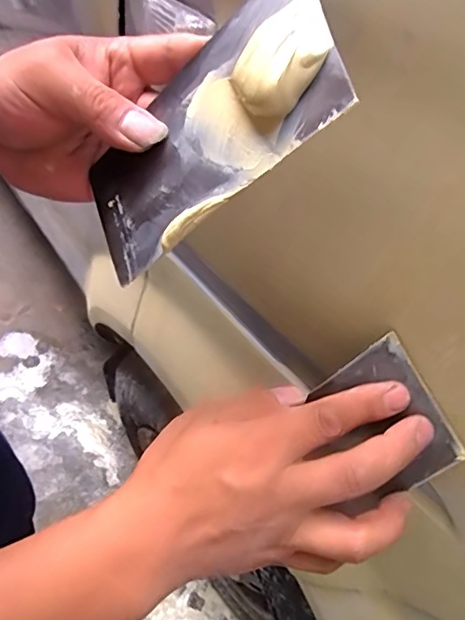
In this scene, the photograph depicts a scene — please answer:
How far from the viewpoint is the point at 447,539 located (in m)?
0.31

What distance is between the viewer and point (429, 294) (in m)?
0.23

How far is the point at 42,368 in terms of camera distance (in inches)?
56.85

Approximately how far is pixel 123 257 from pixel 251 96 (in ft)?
0.30

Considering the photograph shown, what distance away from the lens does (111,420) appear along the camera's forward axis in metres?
1.35

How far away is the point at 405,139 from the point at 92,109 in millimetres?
138

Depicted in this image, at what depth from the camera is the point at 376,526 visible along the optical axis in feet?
0.82

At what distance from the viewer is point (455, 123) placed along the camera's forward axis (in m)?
0.20

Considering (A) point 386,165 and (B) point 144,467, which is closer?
(A) point 386,165

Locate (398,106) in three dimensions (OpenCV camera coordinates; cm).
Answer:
(7.0, -8.6, 21.4)

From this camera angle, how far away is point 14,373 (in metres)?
1.44

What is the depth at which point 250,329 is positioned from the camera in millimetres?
406

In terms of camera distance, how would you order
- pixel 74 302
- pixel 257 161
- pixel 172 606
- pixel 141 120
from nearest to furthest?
pixel 257 161, pixel 141 120, pixel 172 606, pixel 74 302

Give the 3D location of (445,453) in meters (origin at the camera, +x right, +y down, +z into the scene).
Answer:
(0.111, 0.075, 0.264)

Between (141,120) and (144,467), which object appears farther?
(144,467)

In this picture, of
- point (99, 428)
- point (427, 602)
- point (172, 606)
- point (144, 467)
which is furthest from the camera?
point (99, 428)

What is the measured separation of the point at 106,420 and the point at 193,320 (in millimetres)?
974

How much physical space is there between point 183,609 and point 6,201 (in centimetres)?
160.9

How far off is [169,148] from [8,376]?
1.38 meters

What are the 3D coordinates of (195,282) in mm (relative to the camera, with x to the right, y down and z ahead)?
(-33, -25, 446)

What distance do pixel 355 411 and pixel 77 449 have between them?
1.19 m

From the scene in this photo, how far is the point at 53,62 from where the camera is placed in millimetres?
220

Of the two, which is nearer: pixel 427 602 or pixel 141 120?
pixel 141 120
